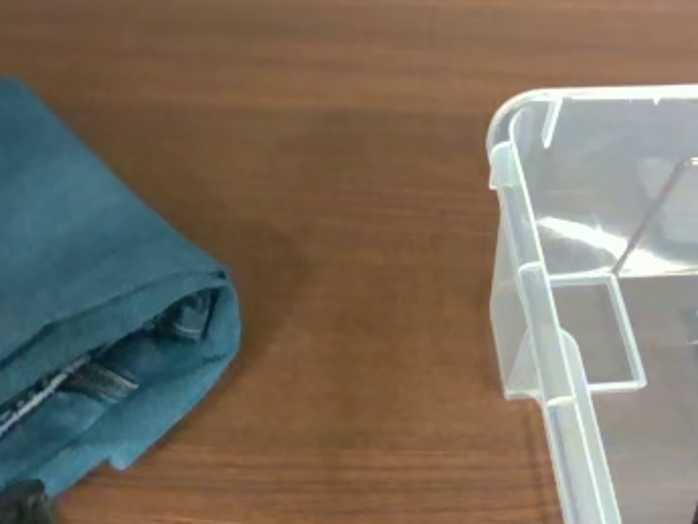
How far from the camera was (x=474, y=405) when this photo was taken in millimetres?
344

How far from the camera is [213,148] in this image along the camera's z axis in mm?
454

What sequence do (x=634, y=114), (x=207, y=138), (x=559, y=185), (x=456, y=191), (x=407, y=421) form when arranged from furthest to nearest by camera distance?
1. (x=207, y=138)
2. (x=456, y=191)
3. (x=407, y=421)
4. (x=559, y=185)
5. (x=634, y=114)

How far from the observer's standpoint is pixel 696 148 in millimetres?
298

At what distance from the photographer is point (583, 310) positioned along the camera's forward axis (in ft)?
1.206

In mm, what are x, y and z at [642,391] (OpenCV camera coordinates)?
(157, 69, 341)

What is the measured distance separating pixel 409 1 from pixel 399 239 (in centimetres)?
23.7

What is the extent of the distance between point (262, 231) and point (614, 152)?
0.697ft

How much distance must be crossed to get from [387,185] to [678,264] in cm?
18.3

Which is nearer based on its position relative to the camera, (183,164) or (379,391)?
(379,391)

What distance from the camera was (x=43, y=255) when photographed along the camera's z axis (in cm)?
33.5

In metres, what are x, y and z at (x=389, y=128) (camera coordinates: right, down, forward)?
(0.028, -0.092, 0.458)

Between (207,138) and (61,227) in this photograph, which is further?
(207,138)

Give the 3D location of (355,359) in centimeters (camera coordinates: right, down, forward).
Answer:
(0.4, 5.4, 36.2)

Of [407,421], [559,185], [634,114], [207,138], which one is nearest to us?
[634,114]

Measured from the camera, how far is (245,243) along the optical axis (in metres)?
0.409

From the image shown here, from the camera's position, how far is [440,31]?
20.21 inches

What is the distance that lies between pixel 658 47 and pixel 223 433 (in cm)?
42.4

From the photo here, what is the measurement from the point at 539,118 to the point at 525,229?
6.5 centimetres

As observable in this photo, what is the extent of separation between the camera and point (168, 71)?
19.66 inches

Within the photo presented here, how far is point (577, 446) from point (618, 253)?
0.637ft

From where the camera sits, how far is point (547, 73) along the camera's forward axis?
48.3 centimetres

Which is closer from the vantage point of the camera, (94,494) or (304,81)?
(94,494)
